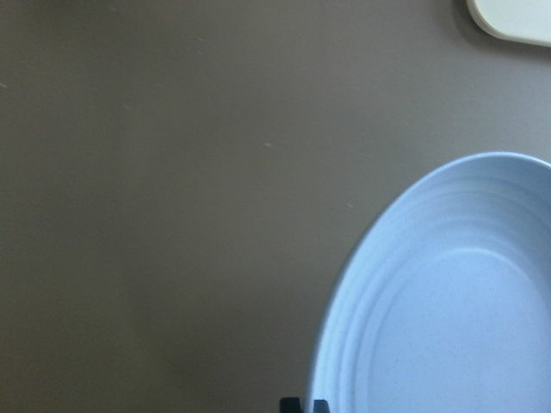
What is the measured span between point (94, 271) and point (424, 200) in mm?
195

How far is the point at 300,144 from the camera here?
284 mm

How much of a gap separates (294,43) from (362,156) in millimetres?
95

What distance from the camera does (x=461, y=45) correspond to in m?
0.32

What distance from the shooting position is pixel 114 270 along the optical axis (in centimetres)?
25.0

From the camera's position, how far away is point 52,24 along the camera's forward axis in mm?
253

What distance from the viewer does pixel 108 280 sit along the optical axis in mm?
248

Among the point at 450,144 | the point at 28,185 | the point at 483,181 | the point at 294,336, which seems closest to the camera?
the point at 483,181

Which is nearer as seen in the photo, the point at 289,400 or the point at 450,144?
the point at 289,400

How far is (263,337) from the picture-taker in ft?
0.88

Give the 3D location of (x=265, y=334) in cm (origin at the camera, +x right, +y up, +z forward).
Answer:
(-0.7, -8.4, 27.0)

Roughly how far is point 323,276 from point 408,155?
0.11 m

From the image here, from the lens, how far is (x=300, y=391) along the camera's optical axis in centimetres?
27.2

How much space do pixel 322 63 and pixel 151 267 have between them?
0.612 ft

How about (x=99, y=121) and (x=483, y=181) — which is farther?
(x=99, y=121)

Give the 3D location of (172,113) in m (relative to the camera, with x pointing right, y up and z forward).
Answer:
(-0.068, 0.064, 0.266)

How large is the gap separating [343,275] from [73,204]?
0.18 metres

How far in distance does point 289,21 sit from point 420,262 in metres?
0.20

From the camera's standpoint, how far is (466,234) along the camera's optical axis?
0.628 feet

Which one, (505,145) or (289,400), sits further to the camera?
(505,145)

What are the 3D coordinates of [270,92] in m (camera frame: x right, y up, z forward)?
(-0.004, 0.082, 0.282)

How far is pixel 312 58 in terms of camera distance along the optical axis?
0.29 m

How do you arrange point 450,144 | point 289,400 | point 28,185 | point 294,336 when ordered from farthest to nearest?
point 450,144, point 294,336, point 28,185, point 289,400
